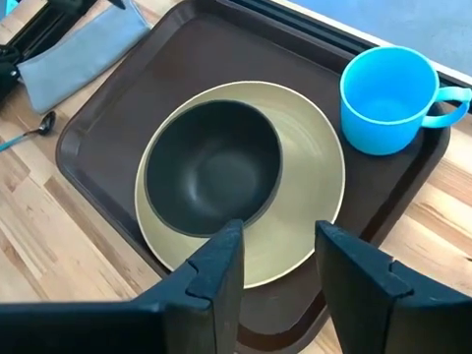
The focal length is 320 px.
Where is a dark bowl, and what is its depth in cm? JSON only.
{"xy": [213, 166], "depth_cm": 38.6}
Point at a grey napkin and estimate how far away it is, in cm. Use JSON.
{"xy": [58, 72], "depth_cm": 55.1}
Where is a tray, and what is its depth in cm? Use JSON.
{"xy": [215, 44], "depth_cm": 48.8}
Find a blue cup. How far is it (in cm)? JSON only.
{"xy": [390, 89], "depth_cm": 35.1}
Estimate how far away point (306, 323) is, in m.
0.323
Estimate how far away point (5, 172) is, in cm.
51.6
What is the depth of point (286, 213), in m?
0.368
